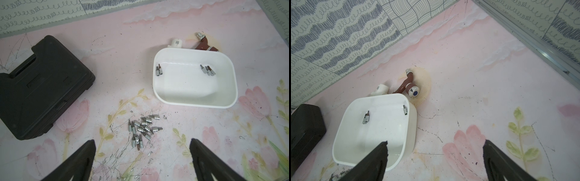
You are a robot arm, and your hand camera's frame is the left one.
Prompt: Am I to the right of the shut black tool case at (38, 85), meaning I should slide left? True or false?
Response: True.

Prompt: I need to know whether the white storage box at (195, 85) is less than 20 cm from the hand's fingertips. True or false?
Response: False.

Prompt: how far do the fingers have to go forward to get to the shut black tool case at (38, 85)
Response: 18.8 cm from the fingertips.

